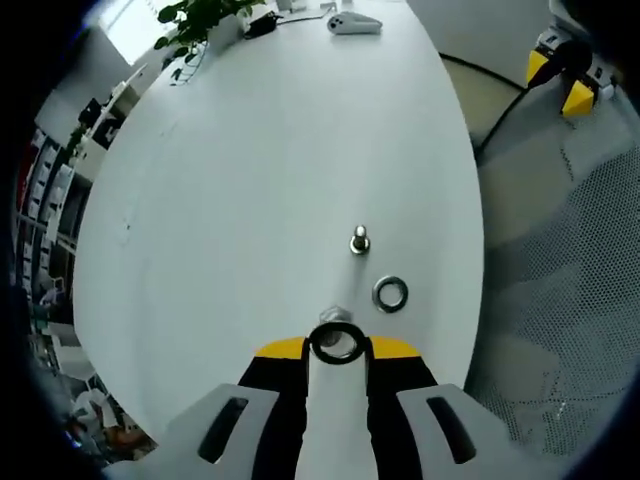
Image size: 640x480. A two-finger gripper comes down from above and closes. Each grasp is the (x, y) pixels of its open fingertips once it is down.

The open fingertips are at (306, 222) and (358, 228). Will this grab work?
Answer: No

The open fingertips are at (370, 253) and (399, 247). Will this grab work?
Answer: No

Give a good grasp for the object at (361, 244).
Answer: [[334, 233], [386, 249]]

